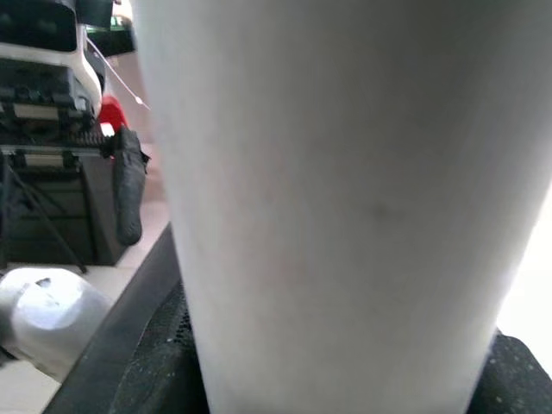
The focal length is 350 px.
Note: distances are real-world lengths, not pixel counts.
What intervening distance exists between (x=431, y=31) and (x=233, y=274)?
47 mm

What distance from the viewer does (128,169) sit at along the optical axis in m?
0.23

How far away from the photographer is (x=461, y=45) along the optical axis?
46mm

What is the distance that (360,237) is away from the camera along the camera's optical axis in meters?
0.05

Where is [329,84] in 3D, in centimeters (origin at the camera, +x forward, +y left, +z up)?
(4.8, -0.7, 1.7)

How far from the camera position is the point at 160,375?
59 millimetres

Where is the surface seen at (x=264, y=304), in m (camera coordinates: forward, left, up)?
(0.060, 0.002, -0.017)

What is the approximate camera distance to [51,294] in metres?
0.33

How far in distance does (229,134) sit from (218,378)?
0.04 metres

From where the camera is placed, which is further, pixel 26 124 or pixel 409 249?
pixel 26 124

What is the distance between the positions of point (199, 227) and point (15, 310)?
0.35m

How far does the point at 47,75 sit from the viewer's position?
0.18 meters

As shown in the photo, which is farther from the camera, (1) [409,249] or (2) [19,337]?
(2) [19,337]

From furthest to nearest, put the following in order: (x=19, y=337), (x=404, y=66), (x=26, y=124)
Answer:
(x=19, y=337) > (x=26, y=124) > (x=404, y=66)

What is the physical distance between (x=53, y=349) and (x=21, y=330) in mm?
31

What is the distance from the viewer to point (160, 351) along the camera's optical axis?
2.46 inches

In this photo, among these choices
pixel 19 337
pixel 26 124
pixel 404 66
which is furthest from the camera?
pixel 19 337

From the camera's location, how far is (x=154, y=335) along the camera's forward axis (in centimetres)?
6.6

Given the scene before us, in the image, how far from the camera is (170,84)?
0.05 metres

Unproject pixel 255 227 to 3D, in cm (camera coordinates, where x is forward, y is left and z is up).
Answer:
(5.6, 0.3, -0.4)

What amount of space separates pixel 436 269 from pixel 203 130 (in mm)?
43

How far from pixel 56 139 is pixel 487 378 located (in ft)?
0.73

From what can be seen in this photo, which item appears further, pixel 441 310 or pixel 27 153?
pixel 27 153
